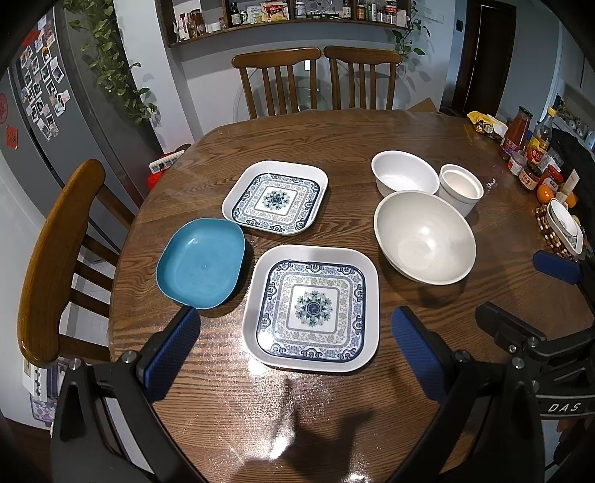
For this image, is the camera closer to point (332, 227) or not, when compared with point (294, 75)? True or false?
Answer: True
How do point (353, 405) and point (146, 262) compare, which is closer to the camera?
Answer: Point (353, 405)
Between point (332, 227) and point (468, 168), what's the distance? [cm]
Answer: 37.9 cm
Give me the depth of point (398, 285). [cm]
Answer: 26.4 cm
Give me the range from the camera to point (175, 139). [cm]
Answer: 112.2 cm
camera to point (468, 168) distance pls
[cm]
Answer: 39.9 cm
